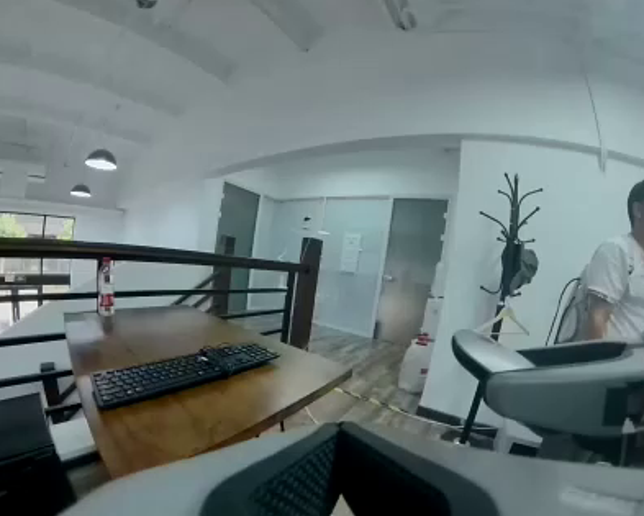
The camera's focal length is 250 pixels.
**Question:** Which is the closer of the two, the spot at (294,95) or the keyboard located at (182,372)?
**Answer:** I'd say the keyboard located at (182,372).

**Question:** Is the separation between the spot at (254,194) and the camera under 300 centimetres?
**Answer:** No.

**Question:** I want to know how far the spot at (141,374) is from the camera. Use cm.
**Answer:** I'd say 39.5 centimetres.

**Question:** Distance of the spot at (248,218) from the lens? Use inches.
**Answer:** The depth is 188.8 inches.

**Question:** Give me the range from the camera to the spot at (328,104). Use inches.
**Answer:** Roughly 90.9 inches from the viewpoint.

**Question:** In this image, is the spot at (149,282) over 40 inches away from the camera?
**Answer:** Yes.

